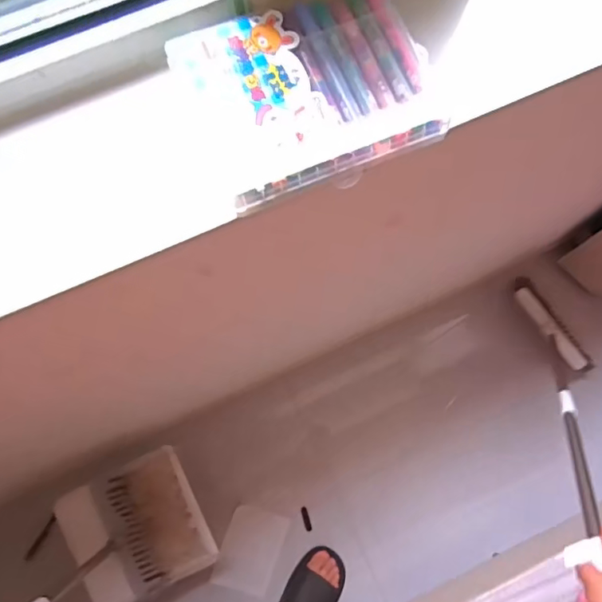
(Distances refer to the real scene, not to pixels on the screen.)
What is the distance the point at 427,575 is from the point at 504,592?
11.81 inches

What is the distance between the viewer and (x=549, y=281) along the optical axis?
4.636 ft

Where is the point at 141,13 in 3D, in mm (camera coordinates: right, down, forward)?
(-108, -196, 375)

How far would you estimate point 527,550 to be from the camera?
3.740ft

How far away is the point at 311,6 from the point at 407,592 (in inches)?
47.75

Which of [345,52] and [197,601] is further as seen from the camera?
[197,601]

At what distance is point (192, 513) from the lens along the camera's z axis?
1.125 meters

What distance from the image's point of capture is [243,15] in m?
0.383

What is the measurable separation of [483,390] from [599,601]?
151.1 centimetres

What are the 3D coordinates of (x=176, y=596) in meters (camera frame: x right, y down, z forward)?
(-0.290, 0.692, 1.177)

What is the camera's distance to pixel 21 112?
403mm

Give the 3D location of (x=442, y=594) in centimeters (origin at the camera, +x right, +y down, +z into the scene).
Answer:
(32.8, 67.8, 111.5)

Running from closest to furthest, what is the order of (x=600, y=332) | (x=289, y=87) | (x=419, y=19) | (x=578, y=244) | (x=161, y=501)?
(x=289, y=87) → (x=419, y=19) → (x=161, y=501) → (x=578, y=244) → (x=600, y=332)

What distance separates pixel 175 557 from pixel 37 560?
15.80 inches

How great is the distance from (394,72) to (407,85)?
0.044 feet

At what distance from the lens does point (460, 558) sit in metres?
1.200

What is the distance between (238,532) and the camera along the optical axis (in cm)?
122.5

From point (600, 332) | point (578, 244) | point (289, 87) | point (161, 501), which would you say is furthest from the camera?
point (600, 332)

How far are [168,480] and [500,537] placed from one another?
849 mm

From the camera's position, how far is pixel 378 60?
37.2 centimetres

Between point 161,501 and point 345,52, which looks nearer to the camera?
point 345,52

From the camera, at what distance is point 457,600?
3.518 feet

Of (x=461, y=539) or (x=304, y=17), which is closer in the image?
(x=304, y=17)
